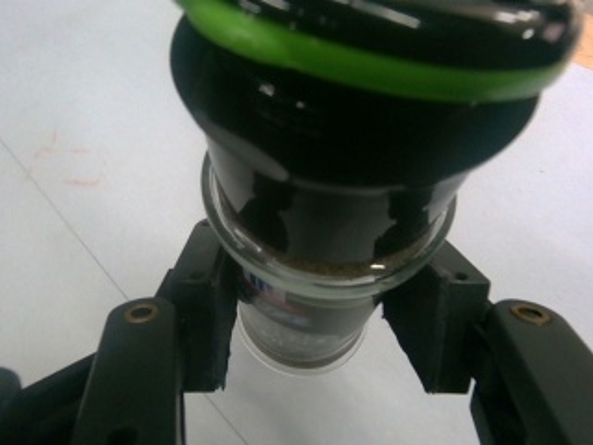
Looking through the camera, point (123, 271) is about 185 mm away.
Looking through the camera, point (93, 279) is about 183 mm away.
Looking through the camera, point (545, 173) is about 220 mm away.
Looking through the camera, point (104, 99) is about 245 mm away.
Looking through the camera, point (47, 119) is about 236 mm away.
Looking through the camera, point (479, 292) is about 73 mm away.
